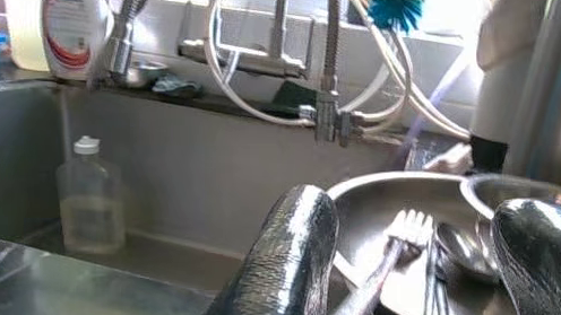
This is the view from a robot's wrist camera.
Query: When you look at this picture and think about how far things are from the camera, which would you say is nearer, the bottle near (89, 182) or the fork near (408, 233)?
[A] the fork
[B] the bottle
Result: A
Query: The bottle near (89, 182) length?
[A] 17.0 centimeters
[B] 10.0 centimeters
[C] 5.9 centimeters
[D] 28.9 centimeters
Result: A
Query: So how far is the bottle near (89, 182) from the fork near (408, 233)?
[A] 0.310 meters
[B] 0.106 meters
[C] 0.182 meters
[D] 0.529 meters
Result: D
